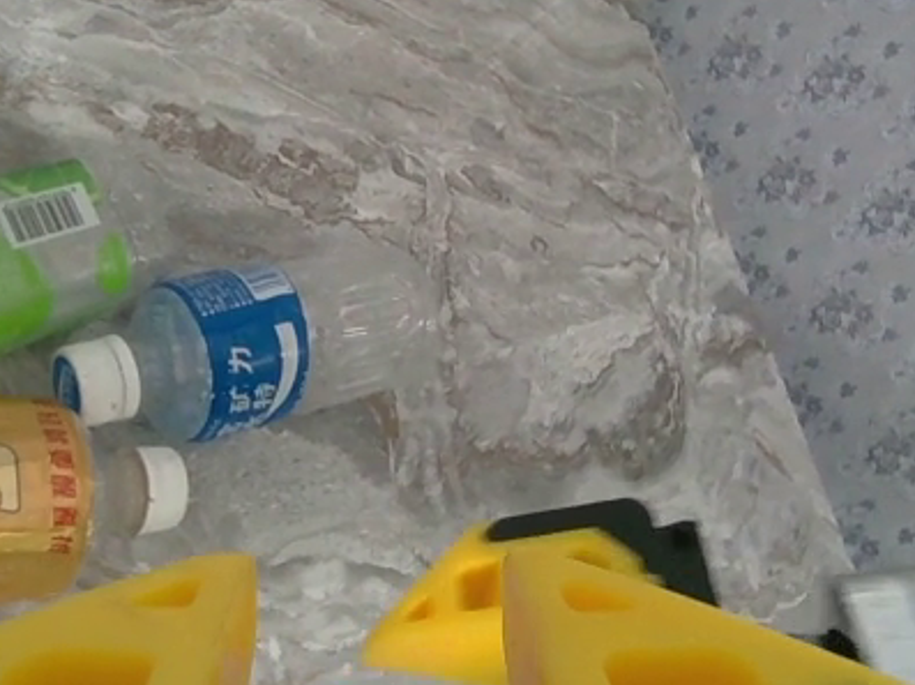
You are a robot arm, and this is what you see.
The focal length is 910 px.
**Question:** In which direction, left or right, would the white-capped bottle at (227, 351) travel across the frame if it were taken away from the middle?
**Answer:** left

**Question:** Should I tell someone to clear more table space for the white-capped bottle at (227, 351) than for the white cap at (93, 374)?
**Answer:** yes

**Question:** With only a small cloth at hand, which would be easier to cover completely, the white-capped bottle at (227, 351) or the white cap at (93, 374)?
**Answer:** the white cap

